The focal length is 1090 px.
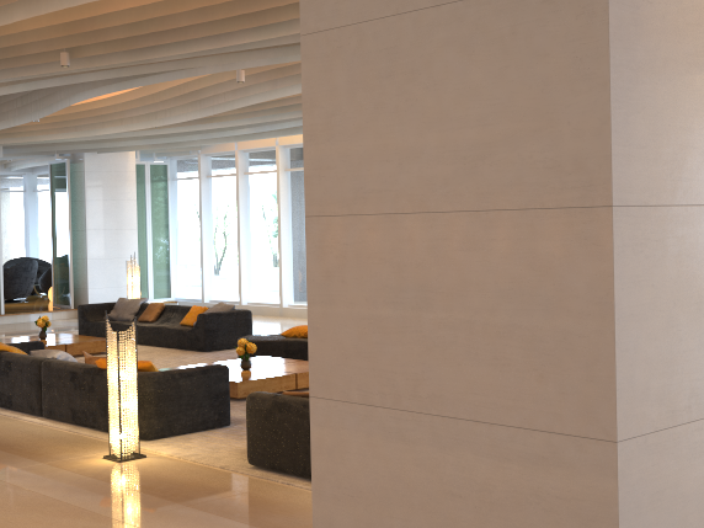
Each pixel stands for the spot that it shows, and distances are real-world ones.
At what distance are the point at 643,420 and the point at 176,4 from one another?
7528 mm

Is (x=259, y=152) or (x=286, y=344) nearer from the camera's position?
(x=286, y=344)

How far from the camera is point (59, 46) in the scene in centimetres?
1086

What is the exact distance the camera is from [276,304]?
22711 mm

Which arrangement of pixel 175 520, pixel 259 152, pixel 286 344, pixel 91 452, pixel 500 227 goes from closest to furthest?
pixel 500 227
pixel 175 520
pixel 91 452
pixel 286 344
pixel 259 152

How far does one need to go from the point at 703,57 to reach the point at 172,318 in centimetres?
1528

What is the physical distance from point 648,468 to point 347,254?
1.20m

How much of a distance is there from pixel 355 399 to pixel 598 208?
1.15 metres

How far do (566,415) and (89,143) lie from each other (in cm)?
1977

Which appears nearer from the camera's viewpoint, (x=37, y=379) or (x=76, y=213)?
(x=37, y=379)

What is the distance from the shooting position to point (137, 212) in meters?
24.6

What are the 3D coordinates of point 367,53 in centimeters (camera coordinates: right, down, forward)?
(5, -68, 352)

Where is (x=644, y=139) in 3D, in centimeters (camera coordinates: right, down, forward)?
(80, -34, 297)

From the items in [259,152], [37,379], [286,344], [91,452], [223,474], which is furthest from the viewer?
[259,152]

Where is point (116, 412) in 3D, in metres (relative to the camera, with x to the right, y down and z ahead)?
(-1.89, 1.19, 8.79)

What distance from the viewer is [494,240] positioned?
3167mm

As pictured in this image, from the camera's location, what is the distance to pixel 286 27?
9427 millimetres

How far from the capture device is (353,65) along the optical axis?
11.7ft

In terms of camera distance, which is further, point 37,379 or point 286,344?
point 286,344

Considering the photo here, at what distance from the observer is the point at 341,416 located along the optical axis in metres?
3.69

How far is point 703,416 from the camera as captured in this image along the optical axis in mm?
3194

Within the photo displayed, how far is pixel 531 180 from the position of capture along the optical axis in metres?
3.06

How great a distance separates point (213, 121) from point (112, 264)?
6748 mm
